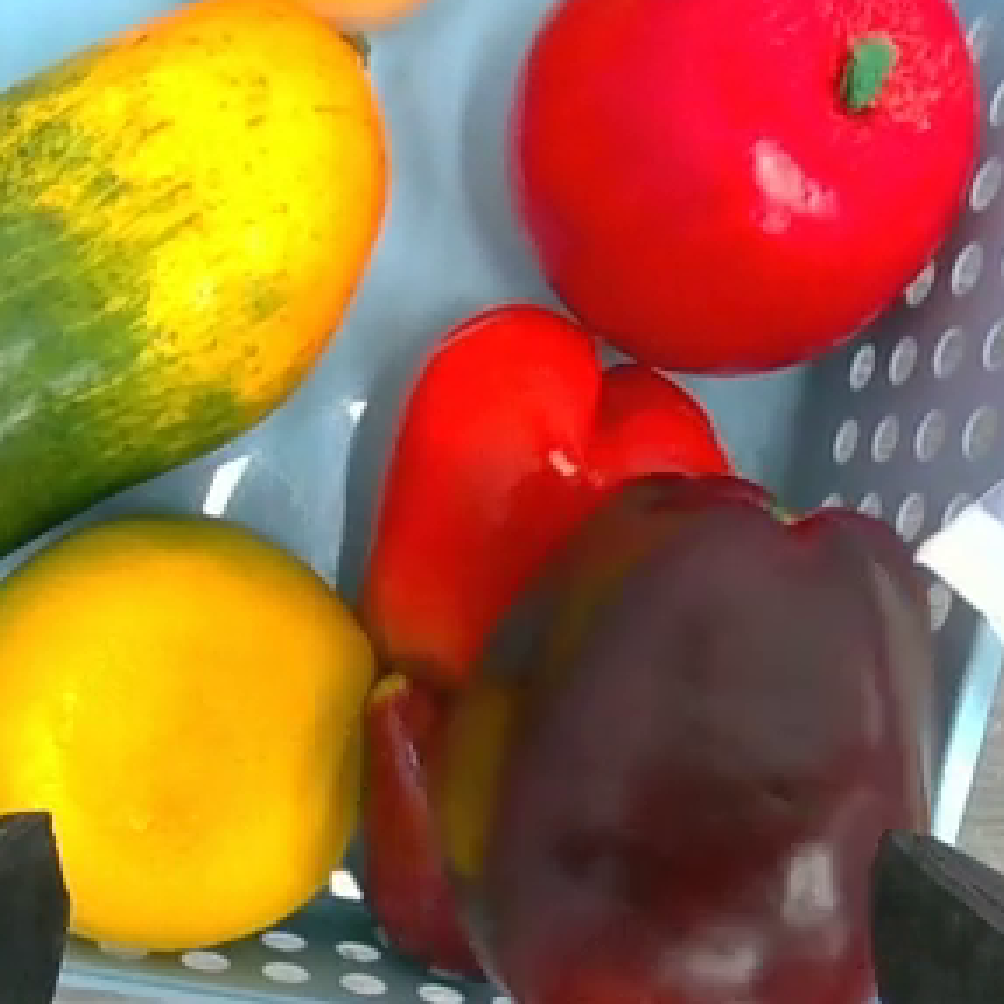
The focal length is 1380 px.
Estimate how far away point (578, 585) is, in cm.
19.4
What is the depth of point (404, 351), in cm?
27.6
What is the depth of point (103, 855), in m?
0.223
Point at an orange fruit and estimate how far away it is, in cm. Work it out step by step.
Pixel: (159, 680)
Edge pixels: (126, 946), (175, 518)
Span in pixels = sqrt((175 - 126)**2 + (946 - 518)**2) = 431 px
Real span ~ 7.2 cm
Depth = focal length * real span / span in pixels = 1380 * 7.2 / 431 = 23.1 cm
